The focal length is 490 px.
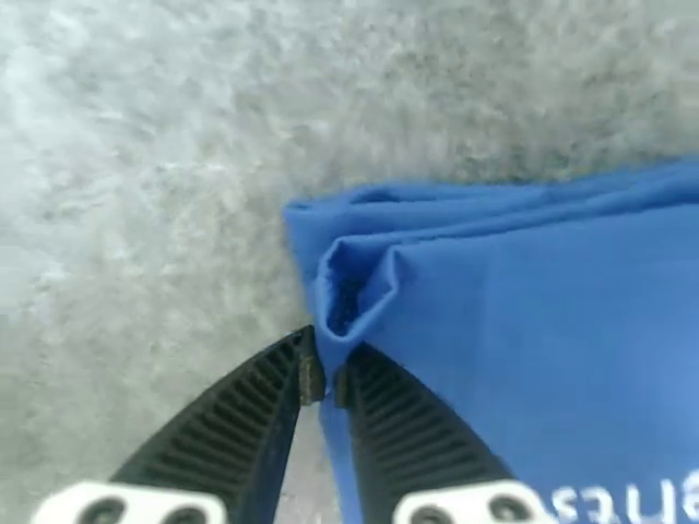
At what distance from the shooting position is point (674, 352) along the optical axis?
133mm

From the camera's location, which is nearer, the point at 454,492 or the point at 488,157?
the point at 454,492

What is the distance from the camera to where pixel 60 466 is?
163mm

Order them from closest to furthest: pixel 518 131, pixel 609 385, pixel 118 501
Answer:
pixel 118 501
pixel 518 131
pixel 609 385

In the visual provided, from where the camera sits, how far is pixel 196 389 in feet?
0.49

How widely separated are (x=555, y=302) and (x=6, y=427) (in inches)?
6.69

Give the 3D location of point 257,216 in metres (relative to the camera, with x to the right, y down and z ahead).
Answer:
(-0.026, -0.012, 0.126)

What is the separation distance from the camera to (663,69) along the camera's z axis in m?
0.11

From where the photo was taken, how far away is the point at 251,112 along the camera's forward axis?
11.6cm

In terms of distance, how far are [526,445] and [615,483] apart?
1.31 inches

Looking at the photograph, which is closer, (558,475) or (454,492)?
(454,492)

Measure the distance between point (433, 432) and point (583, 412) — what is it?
7.3 centimetres

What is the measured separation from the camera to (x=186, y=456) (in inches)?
3.04

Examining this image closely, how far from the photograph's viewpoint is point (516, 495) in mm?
73

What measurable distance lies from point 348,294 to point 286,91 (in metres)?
0.05

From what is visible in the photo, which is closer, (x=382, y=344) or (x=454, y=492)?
(x=454, y=492)

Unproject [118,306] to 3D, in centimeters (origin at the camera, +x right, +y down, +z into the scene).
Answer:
(-6.7, 1.2, 13.7)

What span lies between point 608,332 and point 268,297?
0.302 feet

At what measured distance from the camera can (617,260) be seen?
12.3cm

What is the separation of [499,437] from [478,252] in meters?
0.06

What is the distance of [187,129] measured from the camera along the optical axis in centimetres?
11.7

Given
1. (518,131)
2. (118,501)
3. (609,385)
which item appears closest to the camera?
(118,501)

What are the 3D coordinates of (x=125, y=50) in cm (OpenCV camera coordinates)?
(-5.3, -4.7, 11.0)
